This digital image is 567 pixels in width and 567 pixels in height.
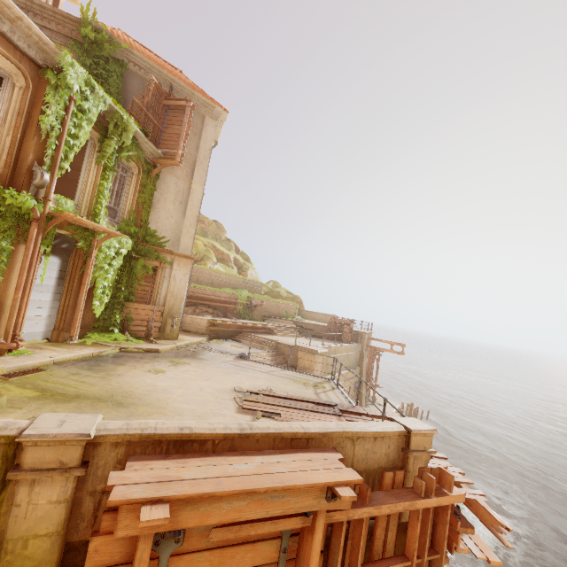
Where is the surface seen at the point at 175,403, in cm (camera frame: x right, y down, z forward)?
(-272, 303, 716)

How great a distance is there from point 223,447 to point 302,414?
4.37 meters

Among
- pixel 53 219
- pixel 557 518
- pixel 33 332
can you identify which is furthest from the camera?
pixel 557 518

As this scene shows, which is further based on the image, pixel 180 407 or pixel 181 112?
pixel 181 112

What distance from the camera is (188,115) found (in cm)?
1395

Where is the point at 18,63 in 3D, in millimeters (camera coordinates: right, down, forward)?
(-7360, -6106, 7863)

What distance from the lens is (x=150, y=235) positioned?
14.1 meters

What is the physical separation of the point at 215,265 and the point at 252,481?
2596 cm

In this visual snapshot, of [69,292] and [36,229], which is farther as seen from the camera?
[69,292]

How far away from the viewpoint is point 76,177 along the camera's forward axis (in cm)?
1647

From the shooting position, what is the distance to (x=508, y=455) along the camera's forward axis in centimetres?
2745

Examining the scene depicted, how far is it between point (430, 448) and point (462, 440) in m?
32.1

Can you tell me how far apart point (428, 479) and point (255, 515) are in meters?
3.10

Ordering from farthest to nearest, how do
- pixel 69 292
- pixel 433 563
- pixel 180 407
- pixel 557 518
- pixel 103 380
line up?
pixel 557 518 > pixel 69 292 > pixel 103 380 > pixel 180 407 > pixel 433 563

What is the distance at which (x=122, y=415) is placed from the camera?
6.08m

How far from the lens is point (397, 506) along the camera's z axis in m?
4.15

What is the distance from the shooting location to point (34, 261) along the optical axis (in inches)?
337

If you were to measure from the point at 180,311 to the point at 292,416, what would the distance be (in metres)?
9.86

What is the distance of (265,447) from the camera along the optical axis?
389cm

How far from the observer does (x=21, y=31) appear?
25.1ft

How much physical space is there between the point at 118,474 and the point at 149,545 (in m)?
0.79

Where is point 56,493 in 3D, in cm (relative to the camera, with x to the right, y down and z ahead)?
(-234, 216, 292)

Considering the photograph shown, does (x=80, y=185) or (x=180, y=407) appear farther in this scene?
(x=80, y=185)
